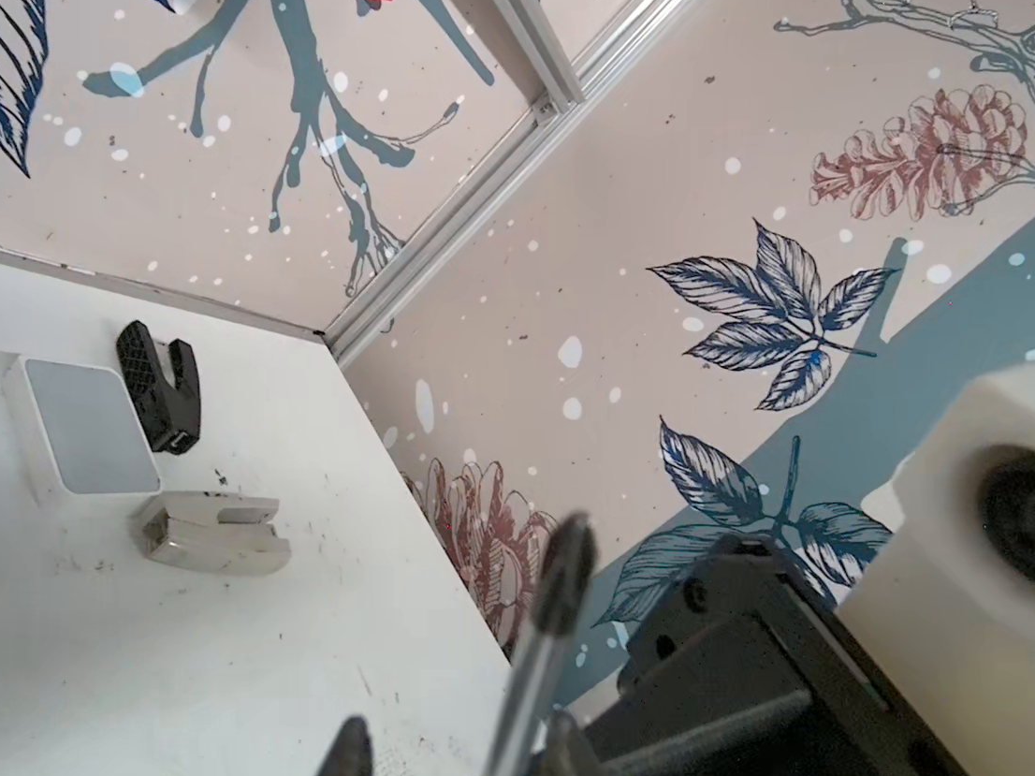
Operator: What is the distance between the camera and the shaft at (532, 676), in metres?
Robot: approx. 0.066 metres
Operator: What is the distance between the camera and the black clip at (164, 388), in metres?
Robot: approx. 0.469 metres
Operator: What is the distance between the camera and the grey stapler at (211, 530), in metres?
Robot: approx. 0.422 metres
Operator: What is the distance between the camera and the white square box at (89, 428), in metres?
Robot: approx. 0.405 metres
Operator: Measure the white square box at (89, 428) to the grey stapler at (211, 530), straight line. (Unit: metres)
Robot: approx. 0.099 metres
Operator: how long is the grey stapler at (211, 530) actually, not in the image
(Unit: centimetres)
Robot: approx. 9.2 centimetres
